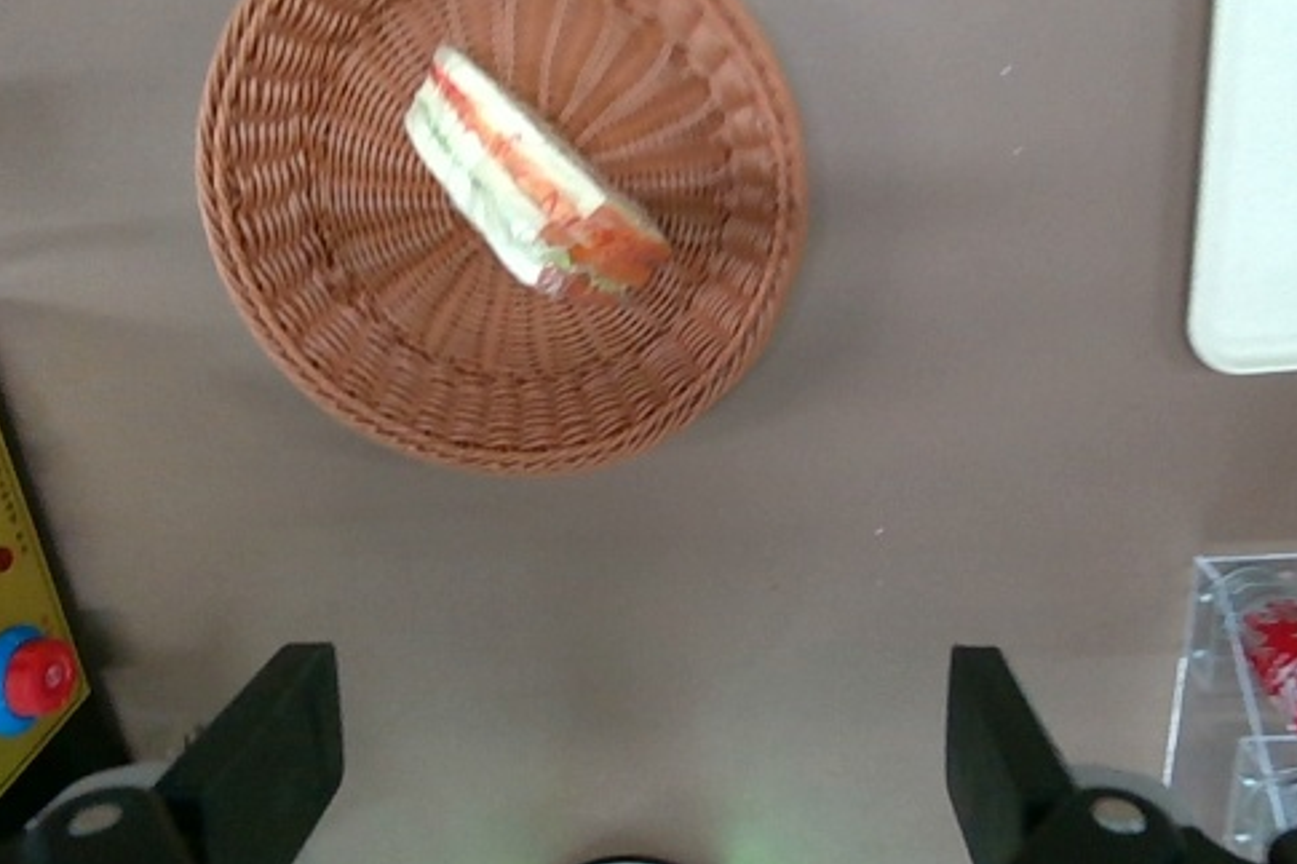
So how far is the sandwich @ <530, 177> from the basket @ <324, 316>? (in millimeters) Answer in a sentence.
The distance separating the sandwich @ <530, 177> and the basket @ <324, 316> is roughly 171 mm.
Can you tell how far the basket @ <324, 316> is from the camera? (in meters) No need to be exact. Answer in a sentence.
In this image, the depth of the basket @ <324, 316> is roughly 0.54 m.
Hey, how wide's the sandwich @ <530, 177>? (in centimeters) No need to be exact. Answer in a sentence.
The physical width of the sandwich @ <530, 177> comes out to 5 cm.
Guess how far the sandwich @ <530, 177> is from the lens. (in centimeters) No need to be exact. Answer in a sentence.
In camera coordinates, the sandwich @ <530, 177> has a depth of 45 cm.
